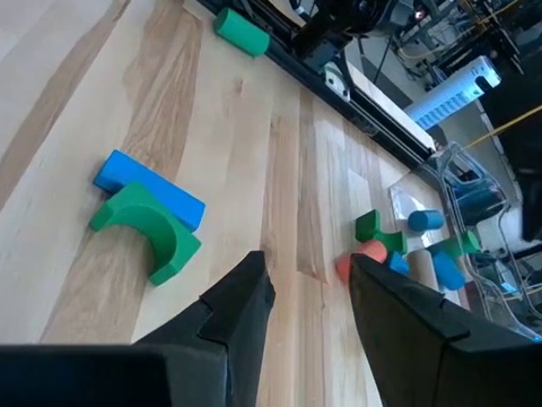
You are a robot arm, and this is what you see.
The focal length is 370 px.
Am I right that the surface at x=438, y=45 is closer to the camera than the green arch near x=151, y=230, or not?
no
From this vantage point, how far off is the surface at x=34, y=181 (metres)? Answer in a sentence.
As far as I can tell, the surface at x=34, y=181 is 0.22 meters from the camera.
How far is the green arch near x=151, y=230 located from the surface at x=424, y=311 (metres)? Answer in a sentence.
The 3D distance between the green arch near x=151, y=230 and the surface at x=424, y=311 comes to 0.21 meters.
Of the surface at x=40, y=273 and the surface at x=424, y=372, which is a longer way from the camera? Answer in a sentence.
Comparing the surface at x=40, y=273 with the surface at x=424, y=372, the object at greater depth is the surface at x=40, y=273.
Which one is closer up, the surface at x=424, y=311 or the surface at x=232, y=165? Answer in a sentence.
In the comparison between the surface at x=424, y=311 and the surface at x=232, y=165, the closer to the camera is the surface at x=424, y=311.
